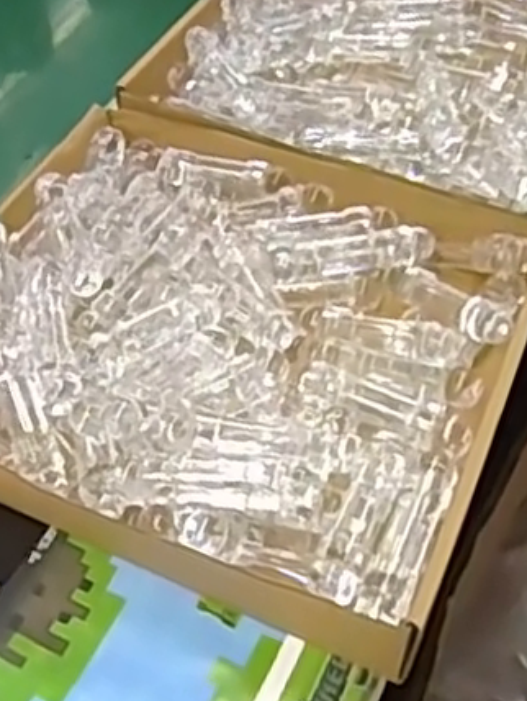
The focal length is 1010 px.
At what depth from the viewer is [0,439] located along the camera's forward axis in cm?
51.0

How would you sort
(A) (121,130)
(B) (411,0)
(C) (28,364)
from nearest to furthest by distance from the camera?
1. (C) (28,364)
2. (A) (121,130)
3. (B) (411,0)

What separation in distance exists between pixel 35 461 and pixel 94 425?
3.5 centimetres

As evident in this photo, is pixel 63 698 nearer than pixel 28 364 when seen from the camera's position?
Yes

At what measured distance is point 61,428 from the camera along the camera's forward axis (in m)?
0.507

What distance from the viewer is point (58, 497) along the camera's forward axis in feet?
1.651

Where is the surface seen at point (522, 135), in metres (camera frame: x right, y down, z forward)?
(0.167, -0.141, 0.670)

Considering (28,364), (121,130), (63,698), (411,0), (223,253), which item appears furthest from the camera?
(411,0)

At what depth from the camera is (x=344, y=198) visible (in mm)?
620

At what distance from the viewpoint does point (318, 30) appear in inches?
29.37

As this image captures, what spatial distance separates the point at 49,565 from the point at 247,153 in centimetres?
29.1

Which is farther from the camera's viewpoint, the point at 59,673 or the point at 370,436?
the point at 370,436

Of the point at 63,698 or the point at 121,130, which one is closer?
the point at 63,698

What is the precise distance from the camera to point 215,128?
0.664 m

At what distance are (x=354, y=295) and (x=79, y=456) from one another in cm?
19.7

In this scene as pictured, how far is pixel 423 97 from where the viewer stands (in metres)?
0.692

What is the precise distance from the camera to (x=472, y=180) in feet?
2.114

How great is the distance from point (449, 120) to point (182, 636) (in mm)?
381

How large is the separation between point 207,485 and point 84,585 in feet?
0.264

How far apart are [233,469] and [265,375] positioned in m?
0.064

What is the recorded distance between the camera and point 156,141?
65.6cm

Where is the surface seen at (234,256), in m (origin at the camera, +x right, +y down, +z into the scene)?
(-0.017, -0.056, 0.594)

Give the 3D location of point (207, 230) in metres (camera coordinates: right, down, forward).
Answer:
(-0.033, -0.070, 0.581)
